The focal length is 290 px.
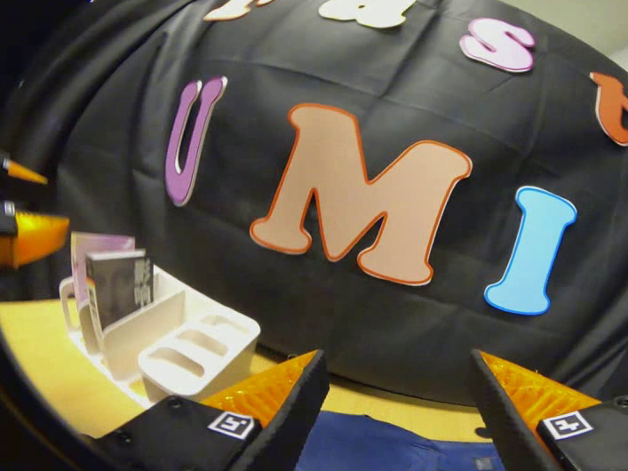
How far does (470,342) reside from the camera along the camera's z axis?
19.04 inches

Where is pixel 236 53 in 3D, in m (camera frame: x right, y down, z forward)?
(-0.236, -0.486, 0.550)

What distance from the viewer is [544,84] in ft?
1.389

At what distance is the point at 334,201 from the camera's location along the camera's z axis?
1.669 feet

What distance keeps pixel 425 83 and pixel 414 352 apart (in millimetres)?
647

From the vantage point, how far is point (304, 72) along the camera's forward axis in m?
0.522

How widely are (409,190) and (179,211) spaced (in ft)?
1.702

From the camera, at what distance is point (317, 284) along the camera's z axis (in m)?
0.555

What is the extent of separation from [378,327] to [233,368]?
0.300m

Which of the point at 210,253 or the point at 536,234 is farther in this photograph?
the point at 210,253

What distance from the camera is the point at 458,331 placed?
0.489 metres

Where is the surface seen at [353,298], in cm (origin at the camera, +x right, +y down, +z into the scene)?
(7.2, 13.8, 53.9)

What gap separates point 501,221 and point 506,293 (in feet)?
0.549

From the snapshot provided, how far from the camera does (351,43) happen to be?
506 mm

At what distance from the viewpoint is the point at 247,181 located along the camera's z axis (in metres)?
0.557

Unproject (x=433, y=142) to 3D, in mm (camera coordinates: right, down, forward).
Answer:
(215, -202, 475)

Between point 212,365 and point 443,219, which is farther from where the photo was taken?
point 443,219

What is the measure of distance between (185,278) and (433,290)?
57.6cm

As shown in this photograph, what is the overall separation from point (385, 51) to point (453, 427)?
98.0 centimetres

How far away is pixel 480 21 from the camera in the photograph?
17.73 inches
